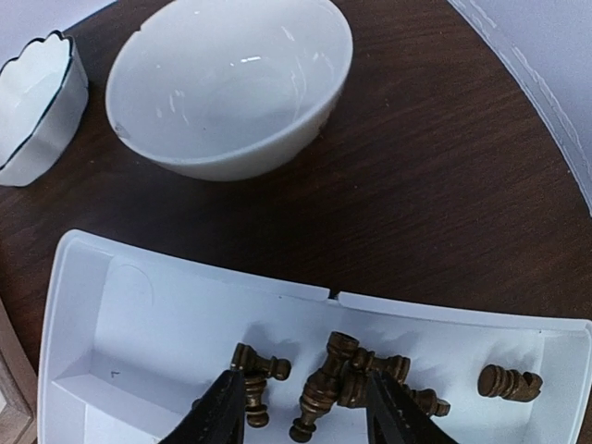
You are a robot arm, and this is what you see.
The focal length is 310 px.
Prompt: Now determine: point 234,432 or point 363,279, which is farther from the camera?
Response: point 363,279

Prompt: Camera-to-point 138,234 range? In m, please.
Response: 0.169

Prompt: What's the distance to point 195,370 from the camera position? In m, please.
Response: 0.143

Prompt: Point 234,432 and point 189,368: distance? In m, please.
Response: 0.074

